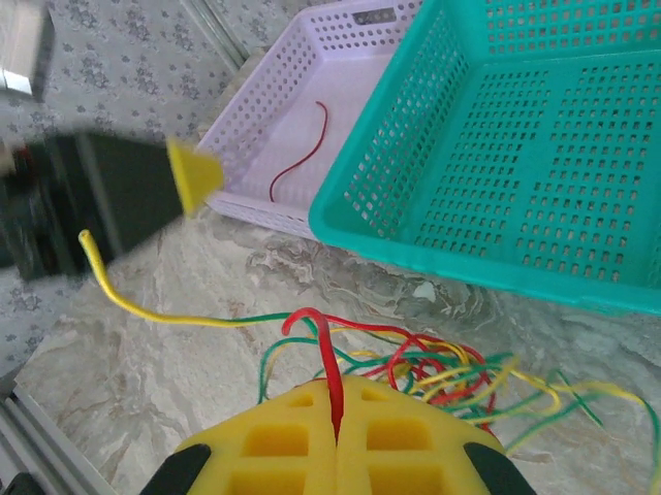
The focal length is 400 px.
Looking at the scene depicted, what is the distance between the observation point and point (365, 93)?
0.555 metres

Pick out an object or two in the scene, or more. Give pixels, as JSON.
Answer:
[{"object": "thin red cable", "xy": [326, 356]}]

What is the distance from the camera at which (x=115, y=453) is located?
424 mm

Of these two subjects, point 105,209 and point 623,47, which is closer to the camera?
point 105,209

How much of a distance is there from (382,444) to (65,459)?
54.2 centimetres

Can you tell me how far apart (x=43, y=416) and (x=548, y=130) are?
26.65 inches

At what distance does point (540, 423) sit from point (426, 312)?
118mm

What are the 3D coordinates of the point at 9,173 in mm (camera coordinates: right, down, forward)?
(-132, -31, 164)

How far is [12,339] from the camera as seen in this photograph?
61.6 centimetres

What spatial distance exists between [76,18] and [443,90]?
56.3cm

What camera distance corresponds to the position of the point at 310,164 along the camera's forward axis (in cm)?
52.7

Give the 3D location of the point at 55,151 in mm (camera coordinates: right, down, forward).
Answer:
(-111, -39, 160)

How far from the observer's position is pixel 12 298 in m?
0.606

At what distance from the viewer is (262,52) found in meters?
0.780

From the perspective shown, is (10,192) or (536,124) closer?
(10,192)

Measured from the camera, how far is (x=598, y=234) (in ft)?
1.052

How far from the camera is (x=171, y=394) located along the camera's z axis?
43.2 cm

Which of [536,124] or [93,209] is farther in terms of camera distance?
[536,124]
